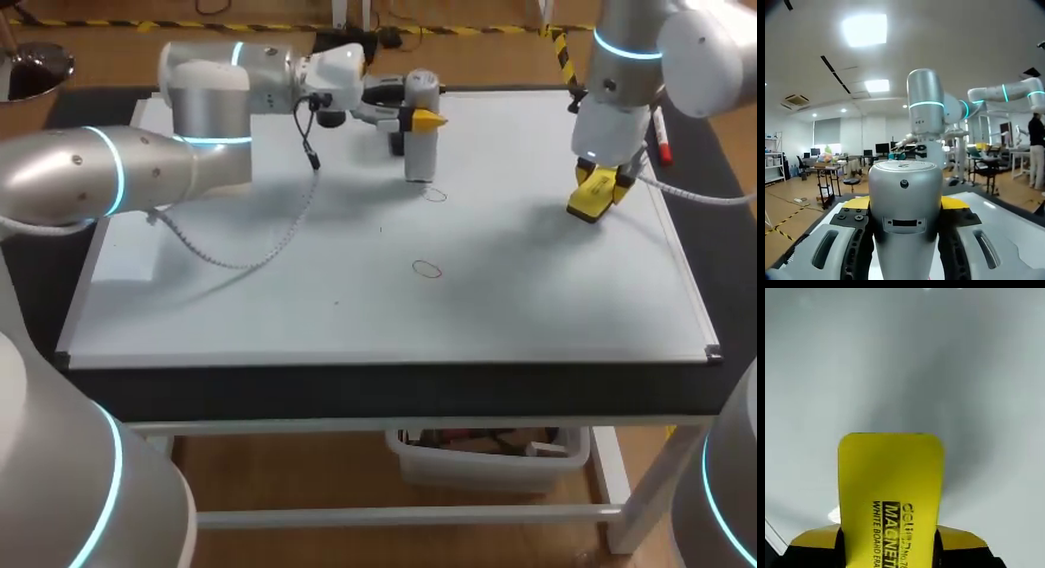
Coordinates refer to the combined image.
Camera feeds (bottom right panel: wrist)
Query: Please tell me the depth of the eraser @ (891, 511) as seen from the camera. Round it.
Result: 9 centimetres.
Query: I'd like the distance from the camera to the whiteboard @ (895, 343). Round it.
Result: 16 centimetres.
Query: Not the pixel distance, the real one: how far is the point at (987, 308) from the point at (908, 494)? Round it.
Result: 18 centimetres.
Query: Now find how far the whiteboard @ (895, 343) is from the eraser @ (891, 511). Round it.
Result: 13 centimetres.
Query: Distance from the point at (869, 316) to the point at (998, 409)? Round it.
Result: 13 centimetres.
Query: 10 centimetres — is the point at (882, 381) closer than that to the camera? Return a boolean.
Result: False
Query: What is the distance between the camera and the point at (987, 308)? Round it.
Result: 17 centimetres.
